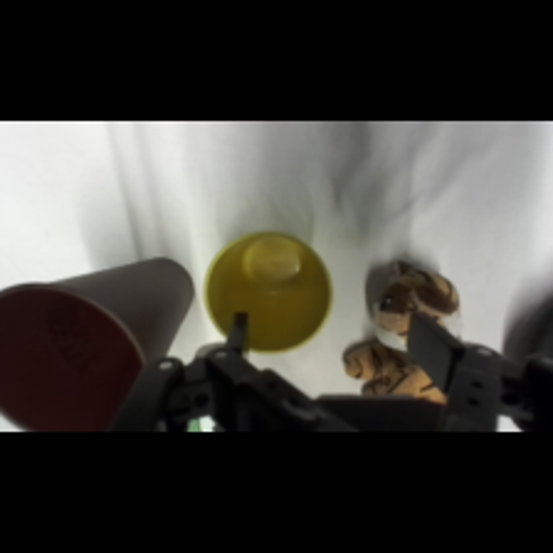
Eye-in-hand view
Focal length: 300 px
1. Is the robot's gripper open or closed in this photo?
The gripper is open, with a wide gap between its fingers.
2. Pixel (16,218) is how far from the camera, in centimetres?
It's 25.9 cm away.
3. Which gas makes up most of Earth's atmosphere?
Nitrogen makes up most of Earth's atmosphere.
4. What distance separates pixel (6,356) from the camera, in centimetres?
Pixel (6,356) sits about 16.4 cm away.
5. Depth estimate for the spot at pixel (87,346), please. (in centimetres)
Roughly 20.9 cm.
6. Let me know the depth of pixel (317,344). (in centimetres)
Estimated at 27.4 cm.
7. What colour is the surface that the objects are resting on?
The surface is white.
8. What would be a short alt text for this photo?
Robot gripper above cups on white cloth
